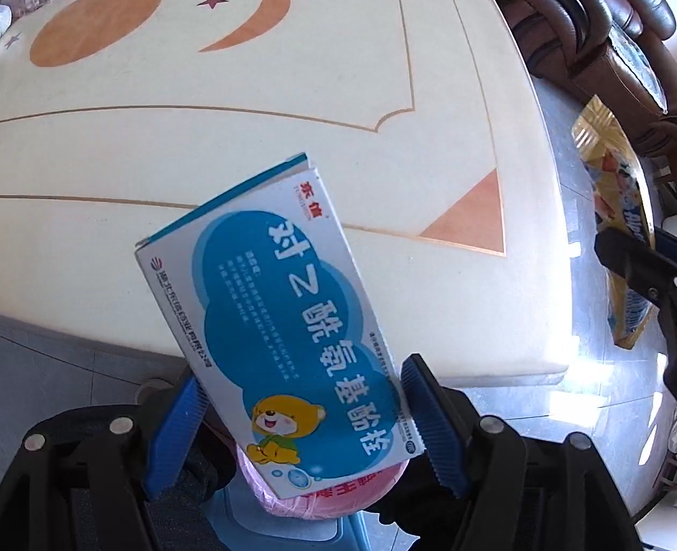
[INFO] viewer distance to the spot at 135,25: 8.9 in
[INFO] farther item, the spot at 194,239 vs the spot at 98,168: The spot at 98,168
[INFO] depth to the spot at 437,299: 9.7 in
